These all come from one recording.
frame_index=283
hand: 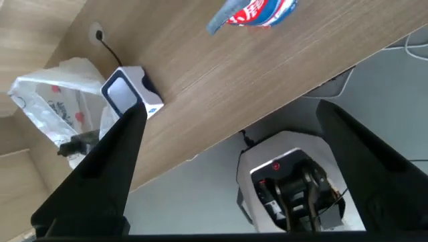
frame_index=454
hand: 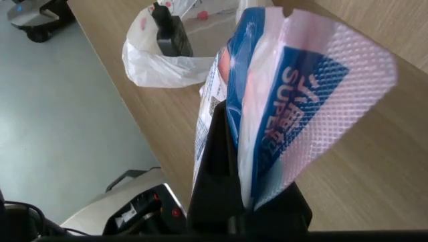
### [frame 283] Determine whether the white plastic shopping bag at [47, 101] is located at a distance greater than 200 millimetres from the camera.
Yes

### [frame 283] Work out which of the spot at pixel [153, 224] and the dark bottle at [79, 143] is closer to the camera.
dark bottle at [79, 143]

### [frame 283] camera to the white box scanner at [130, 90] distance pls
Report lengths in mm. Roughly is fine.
478

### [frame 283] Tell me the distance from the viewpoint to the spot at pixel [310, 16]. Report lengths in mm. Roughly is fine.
362

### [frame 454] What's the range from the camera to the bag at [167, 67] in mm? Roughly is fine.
394

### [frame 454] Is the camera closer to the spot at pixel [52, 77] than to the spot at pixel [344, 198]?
No

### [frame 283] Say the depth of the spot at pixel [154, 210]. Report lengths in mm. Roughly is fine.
1606

